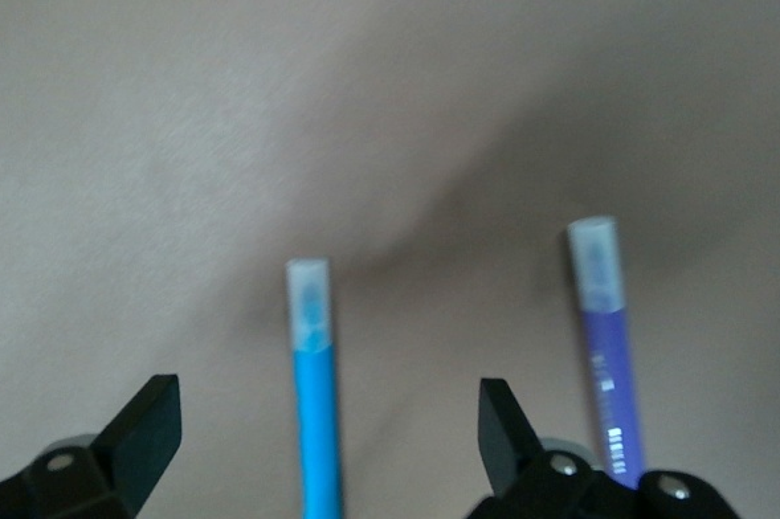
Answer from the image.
Where is the blue marker at <307, 274> left-right relative to the gripper fingers, and how far? Give it in centimeters. 1.3 centimeters to the left
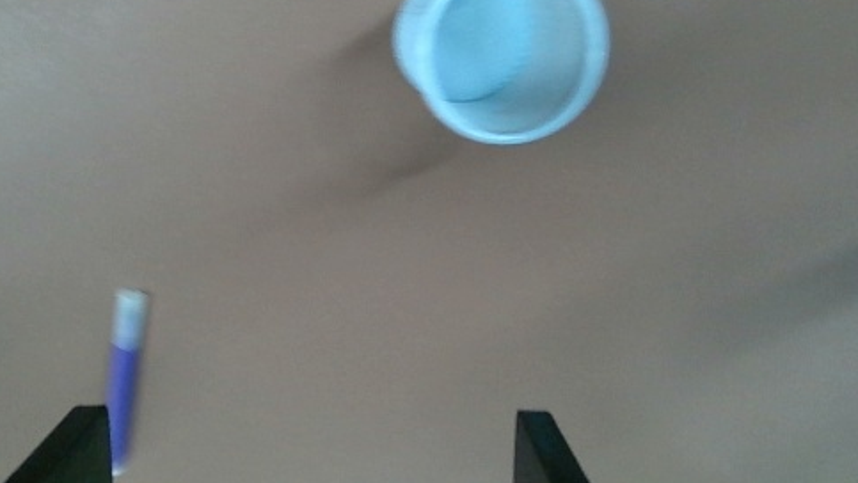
Where is the blue cup at <500, 38> left-right relative to the gripper fingers, and how far? Give it in centimeters. 9.5 centimeters to the right
